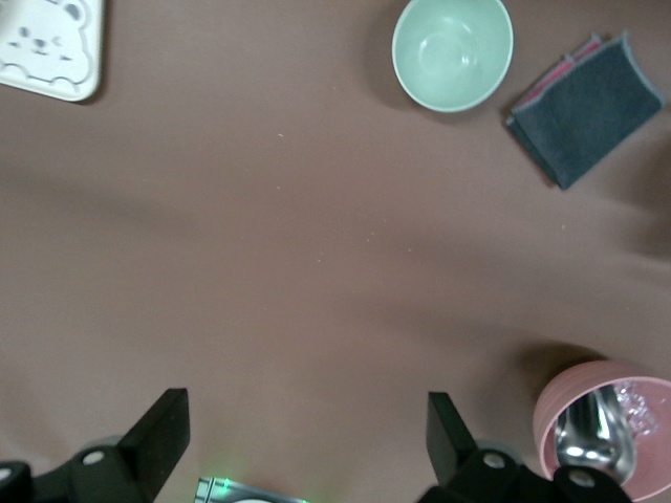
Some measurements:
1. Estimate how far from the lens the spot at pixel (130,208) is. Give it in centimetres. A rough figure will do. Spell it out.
fifty-two centimetres
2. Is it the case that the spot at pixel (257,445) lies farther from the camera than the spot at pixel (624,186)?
yes
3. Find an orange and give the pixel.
not in the image
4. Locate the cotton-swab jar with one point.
cotton-swab jar not found
